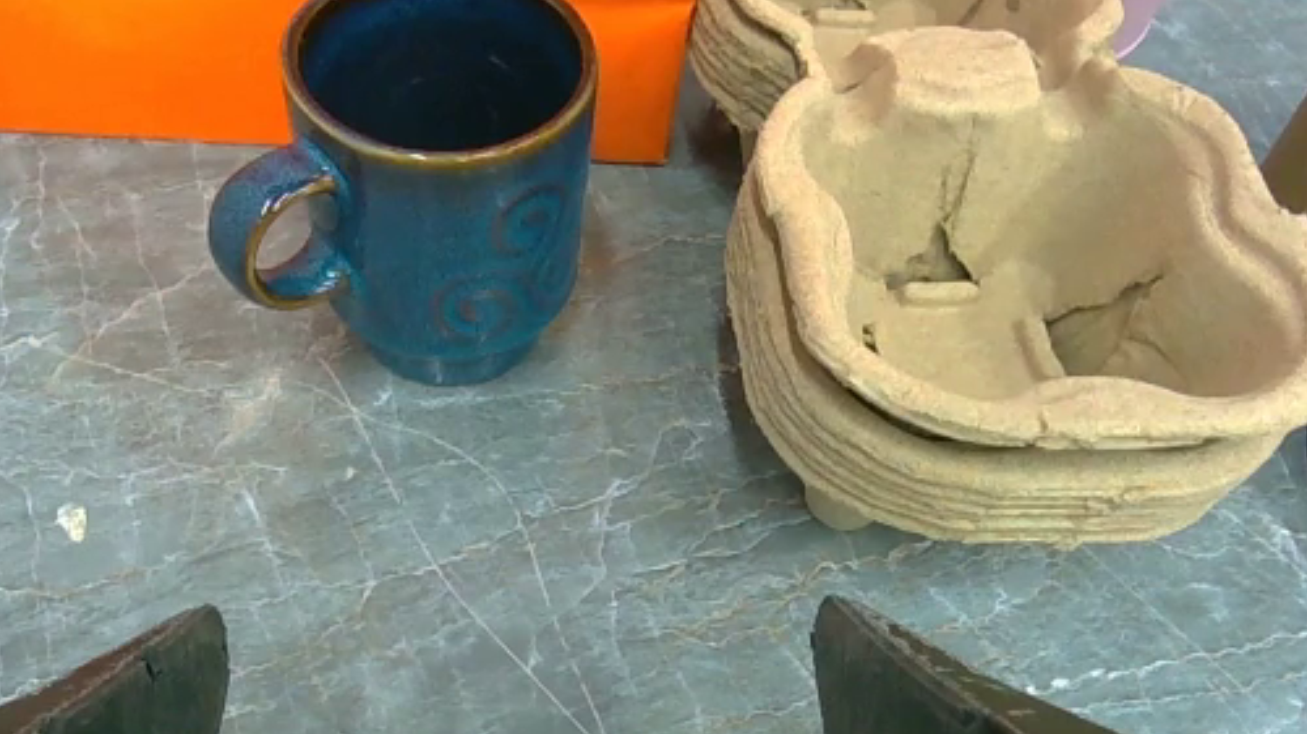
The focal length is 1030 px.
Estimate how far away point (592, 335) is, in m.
0.27
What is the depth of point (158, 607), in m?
0.23
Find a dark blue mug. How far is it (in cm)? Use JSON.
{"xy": [443, 165], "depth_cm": 19.1}
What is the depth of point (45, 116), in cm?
29.8
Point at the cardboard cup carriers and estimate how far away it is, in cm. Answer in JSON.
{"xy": [1028, 293], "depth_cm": 24.1}
